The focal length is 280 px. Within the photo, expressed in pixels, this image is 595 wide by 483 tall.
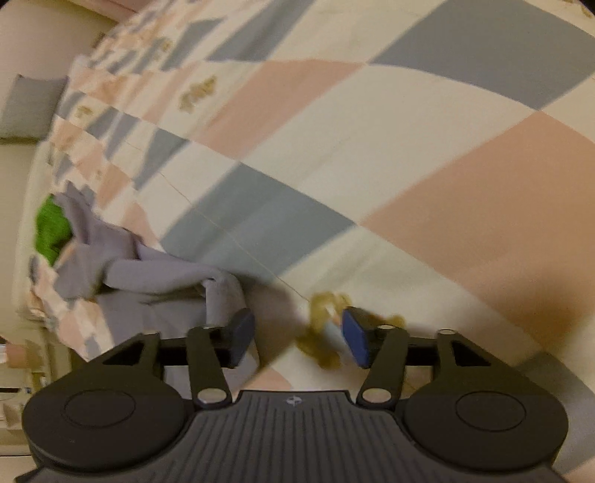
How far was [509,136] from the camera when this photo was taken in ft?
0.384

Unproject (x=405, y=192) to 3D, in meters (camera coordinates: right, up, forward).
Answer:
(0.065, 0.036, 0.151)

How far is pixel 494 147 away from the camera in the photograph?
0.123m

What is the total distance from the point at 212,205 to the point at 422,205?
0.188 m

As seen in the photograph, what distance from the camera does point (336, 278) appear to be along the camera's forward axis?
0.556ft

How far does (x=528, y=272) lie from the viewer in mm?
107

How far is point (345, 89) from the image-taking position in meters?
0.191

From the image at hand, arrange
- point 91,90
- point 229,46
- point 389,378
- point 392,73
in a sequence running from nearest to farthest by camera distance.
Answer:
point 389,378 < point 392,73 < point 229,46 < point 91,90

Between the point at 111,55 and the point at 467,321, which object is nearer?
the point at 467,321

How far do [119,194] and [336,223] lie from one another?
47.1cm

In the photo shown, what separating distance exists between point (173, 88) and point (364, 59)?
1.202 feet

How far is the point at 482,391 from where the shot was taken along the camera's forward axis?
5.1cm

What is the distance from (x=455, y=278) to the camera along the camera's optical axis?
128mm

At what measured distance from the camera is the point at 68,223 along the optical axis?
0.591 m

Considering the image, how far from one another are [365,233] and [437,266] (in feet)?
0.157

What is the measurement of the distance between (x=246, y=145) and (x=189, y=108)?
16.8 cm

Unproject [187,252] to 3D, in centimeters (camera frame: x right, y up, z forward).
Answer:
(-10.7, 0.2, 26.4)

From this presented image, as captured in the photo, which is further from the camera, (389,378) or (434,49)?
(434,49)

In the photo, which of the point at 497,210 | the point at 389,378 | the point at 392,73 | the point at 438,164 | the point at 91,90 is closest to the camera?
the point at 389,378

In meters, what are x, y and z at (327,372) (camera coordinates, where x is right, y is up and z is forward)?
(0.021, -0.075, 0.165)

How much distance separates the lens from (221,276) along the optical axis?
0.548 feet

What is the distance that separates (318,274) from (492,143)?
0.139 metres

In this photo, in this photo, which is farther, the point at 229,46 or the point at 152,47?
the point at 152,47
